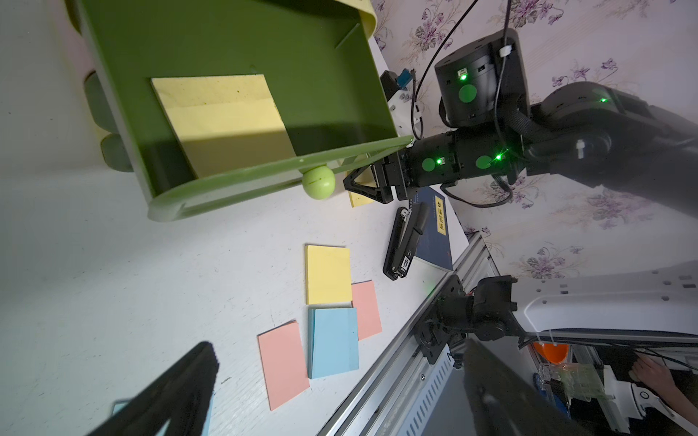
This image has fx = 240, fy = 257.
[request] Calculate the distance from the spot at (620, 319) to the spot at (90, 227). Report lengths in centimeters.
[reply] ~58.9 centimeters
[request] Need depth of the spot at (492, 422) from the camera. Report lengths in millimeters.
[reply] ~83 millimeters
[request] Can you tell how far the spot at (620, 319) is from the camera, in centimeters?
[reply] ~30.0 centimeters
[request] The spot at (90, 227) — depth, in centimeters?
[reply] ~22.6 centimeters
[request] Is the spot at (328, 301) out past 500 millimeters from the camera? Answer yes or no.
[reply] No
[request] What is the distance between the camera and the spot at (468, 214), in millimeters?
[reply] ~741 millimeters
